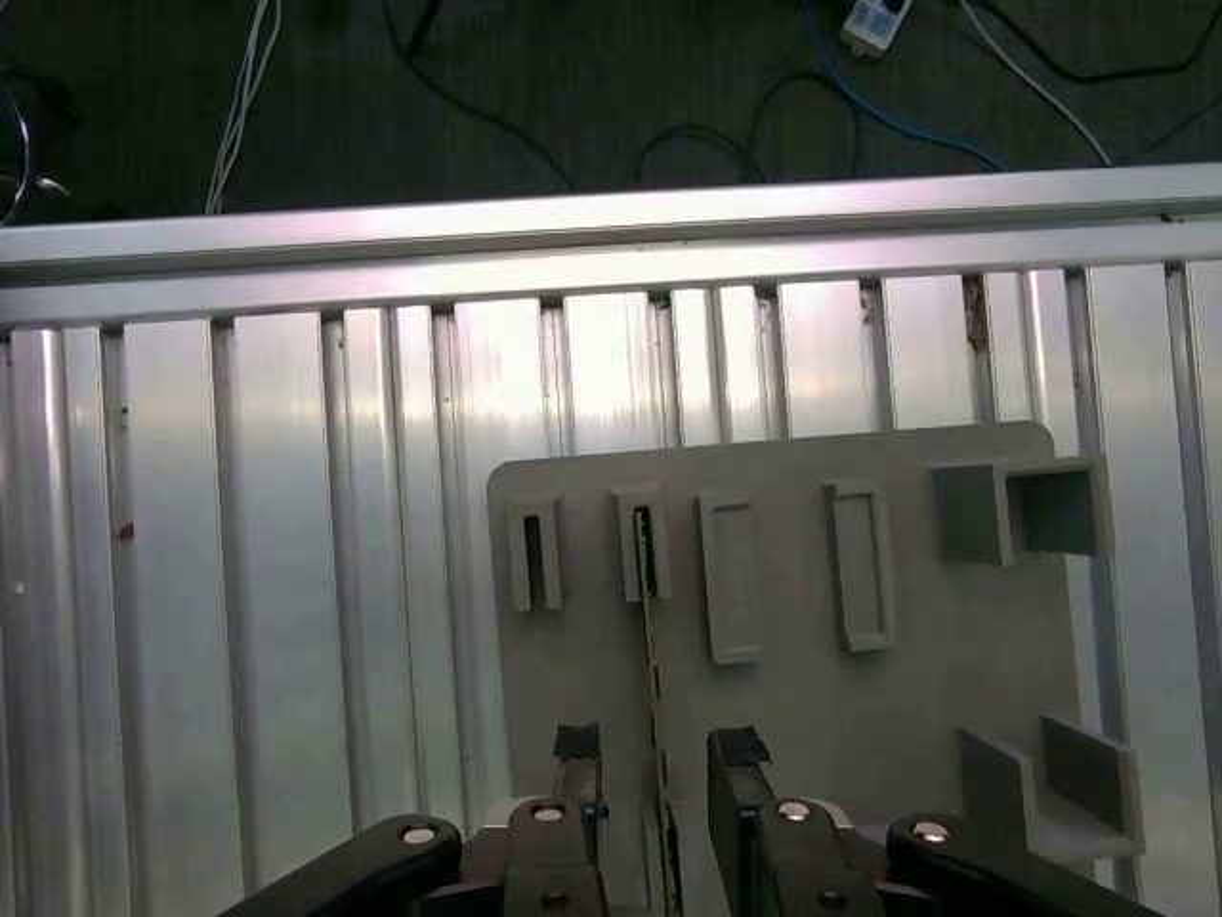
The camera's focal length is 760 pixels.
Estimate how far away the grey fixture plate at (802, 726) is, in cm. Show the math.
Actual span ≈ 20.5 cm
Edges: (506, 696), (1071, 650)
Span in pixels = sqrt((1071 - 506)^2 + (696 - 650)^2) = 567 px
Depth = focal length * actual span / span in pixels = 760 * 20.5 / 567 = 27.5 cm
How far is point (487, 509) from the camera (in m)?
0.268
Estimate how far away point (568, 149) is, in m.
1.134
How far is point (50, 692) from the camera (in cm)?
26.5
